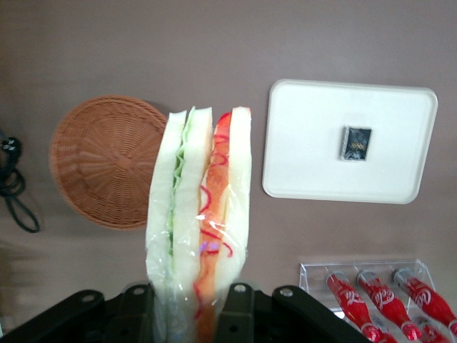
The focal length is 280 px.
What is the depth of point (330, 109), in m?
0.622
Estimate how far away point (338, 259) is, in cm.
71.3
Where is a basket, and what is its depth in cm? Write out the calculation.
Position in the image: (105, 144)
Edges: (90, 221), (116, 95)
Size in pixels = sqrt((116 - 90)**2 + (221 - 95)**2) = 129 px
True size ~ 28.6 cm
Depth = focal length * true size / size in pixels = 280 * 28.6 / 129 = 62.1 cm
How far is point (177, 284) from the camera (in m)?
0.121
